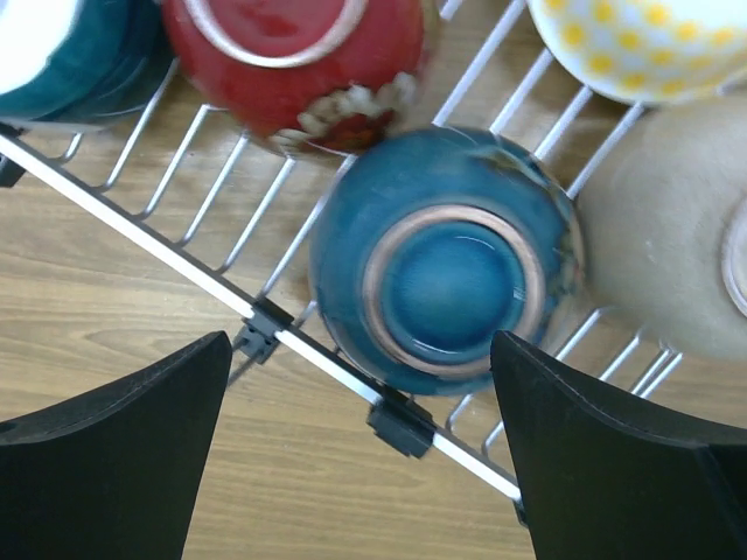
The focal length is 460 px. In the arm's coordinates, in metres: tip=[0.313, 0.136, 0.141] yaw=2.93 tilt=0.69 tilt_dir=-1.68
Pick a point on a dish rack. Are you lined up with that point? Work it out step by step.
Dish rack: pixel (400, 420)
Spot straight below the gripper: (363, 328)
Gap right in the image ≈ 0.014 m
Gap up in the image ≈ -0.049 m
Image right, in the arm's axes = (cos(yaw), sin(yaw)) = (cos(2.93), sin(2.93)) = (-0.978, 0.210)
Image up, in the arm's axes = (-sin(yaw), cos(yaw)) = (-0.210, -0.978)
Move = gap right * image right + gap up * image up = 0.014 * (-0.978, 0.210) + (-0.049) * (-0.210, -0.978) = (-0.003, 0.051) m
Goal = tip + move = (0.313, 0.136) + (-0.003, 0.051) = (0.310, 0.187) m
Length of the move = sqrt((-0.003)^2 + 0.051^2) = 0.051 m
Lined up (within 0.02 m)? 0.051 >= 0.02, so no
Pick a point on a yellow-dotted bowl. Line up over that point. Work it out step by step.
Yellow-dotted bowl: pixel (649, 51)
Spot straight below the gripper: (363, 328)
Gap right in the image ≈ 0.107 m
Gap up in the image ≈ 0.100 m
Image right, in the arm's axes = (cos(yaw), sin(yaw)) = (cos(2.93), sin(2.93)) = (-0.978, 0.210)
Image up, in the arm's axes = (-sin(yaw), cos(yaw)) = (-0.210, -0.978)
Move = gap right * image right + gap up * image up = 0.107 * (-0.978, 0.210) + 0.100 * (-0.210, -0.978) = (-0.126, -0.075) m
Goal = tip + move = (0.313, 0.136) + (-0.126, -0.075) = (0.187, 0.061) m
Length of the move = sqrt((-0.126)^2 + (-0.075)^2) = 0.147 m
Lined up already (within 0.02 m)? 0.147 >= 0.02, so no
